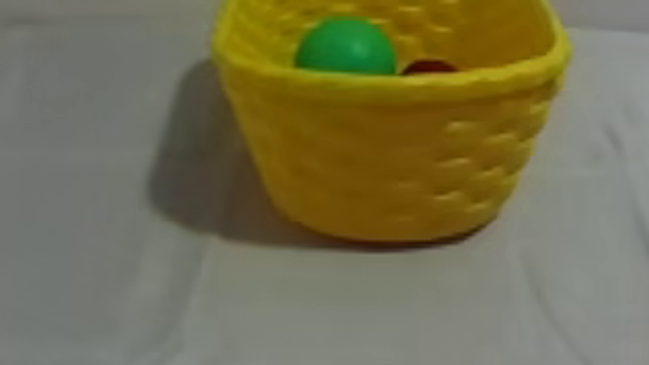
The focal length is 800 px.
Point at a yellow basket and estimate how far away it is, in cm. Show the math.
Location: (389, 152)
Opposite edges: (224, 83), (559, 83)
Apparent size = 559 − 224 = 335 px
True size ≈ 16.8 cm
Depth = focal length × true size ÷ apparent size = 800 × 16.8 ÷ 335 = 40.1 cm
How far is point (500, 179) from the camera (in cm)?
40.1
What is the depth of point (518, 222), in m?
0.43
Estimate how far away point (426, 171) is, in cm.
39.0
